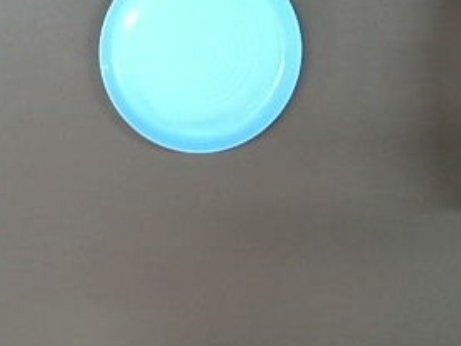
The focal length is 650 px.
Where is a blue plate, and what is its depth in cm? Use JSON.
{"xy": [200, 44], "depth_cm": 60.4}
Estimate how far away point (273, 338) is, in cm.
65.0
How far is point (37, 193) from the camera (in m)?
0.639
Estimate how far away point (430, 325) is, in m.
0.640
